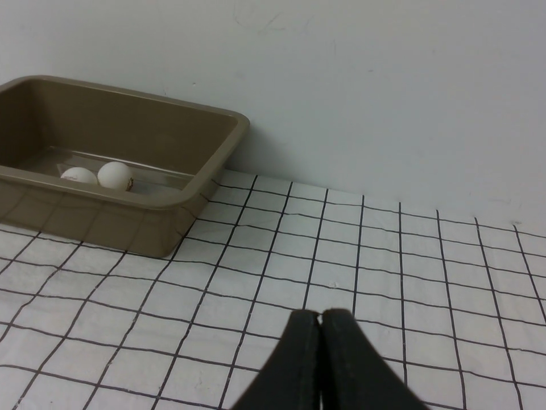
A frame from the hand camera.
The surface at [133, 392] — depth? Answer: approx. 411 millimetres
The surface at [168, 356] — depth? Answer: approx. 441 millimetres
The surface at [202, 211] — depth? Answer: approx. 621 millimetres
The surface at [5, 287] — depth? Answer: approx. 498 millimetres
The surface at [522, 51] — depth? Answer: approx. 542 millimetres
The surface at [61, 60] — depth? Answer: approx. 694 millimetres
